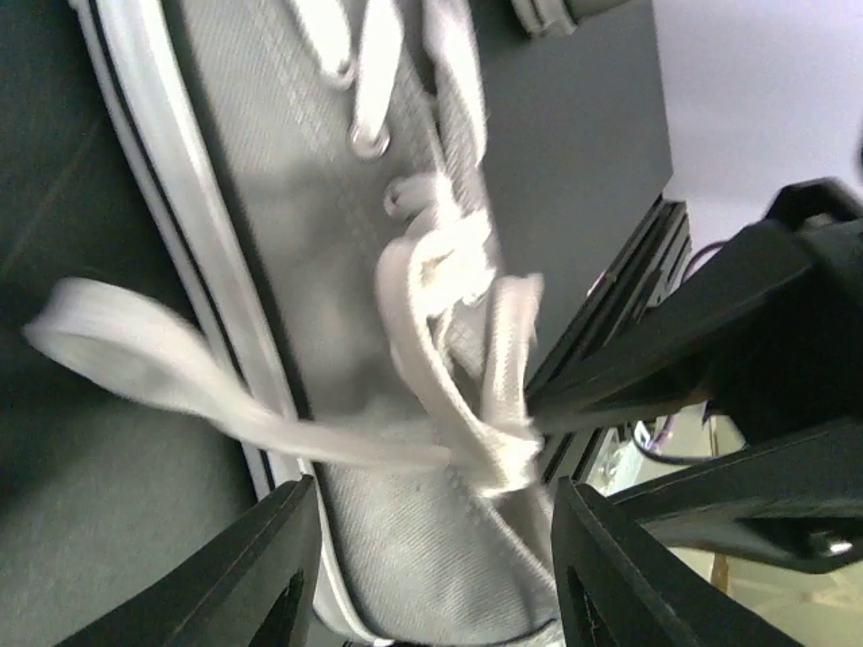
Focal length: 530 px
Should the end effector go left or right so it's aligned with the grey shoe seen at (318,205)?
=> Left
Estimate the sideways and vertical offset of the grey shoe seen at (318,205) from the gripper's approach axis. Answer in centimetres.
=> Left 2.7 cm; up 4.4 cm
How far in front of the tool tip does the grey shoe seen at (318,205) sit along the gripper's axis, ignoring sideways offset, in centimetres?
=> 4.7 cm
